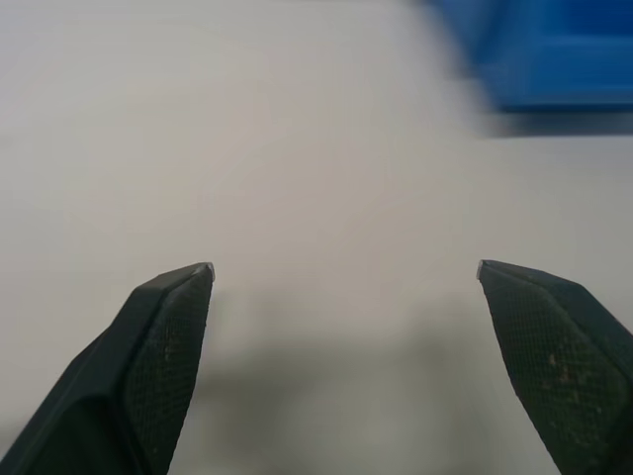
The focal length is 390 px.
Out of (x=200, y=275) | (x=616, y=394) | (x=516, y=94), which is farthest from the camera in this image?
(x=516, y=94)

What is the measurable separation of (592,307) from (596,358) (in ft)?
0.041

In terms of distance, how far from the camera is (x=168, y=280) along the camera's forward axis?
0.266 feet

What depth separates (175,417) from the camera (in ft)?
0.243

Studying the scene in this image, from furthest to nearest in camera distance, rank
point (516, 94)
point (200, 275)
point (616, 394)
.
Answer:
1. point (516, 94)
2. point (200, 275)
3. point (616, 394)

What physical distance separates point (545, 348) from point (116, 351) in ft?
0.249

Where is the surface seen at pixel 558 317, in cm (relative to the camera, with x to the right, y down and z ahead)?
(4.4, 1.4, 7.0)

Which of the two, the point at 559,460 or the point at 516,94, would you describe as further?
the point at 516,94

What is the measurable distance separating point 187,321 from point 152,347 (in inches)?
0.65

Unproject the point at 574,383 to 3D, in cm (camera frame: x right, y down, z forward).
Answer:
(4.3, 2.4, 6.5)

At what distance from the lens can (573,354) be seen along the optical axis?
65mm

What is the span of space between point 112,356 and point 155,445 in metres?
0.018

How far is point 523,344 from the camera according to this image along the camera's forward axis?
0.080 m

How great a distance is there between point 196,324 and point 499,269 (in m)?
0.072

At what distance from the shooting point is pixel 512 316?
85 mm

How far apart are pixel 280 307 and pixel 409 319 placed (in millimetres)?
40

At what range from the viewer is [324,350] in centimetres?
11.5

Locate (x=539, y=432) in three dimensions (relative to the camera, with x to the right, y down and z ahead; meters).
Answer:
(0.043, 0.038, 0.075)

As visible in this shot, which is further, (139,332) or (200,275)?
(200,275)

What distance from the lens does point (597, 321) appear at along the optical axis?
67mm

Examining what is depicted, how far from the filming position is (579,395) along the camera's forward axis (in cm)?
6.4

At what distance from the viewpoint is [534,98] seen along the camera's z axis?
0.162 metres

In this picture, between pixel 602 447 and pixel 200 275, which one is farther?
pixel 200 275
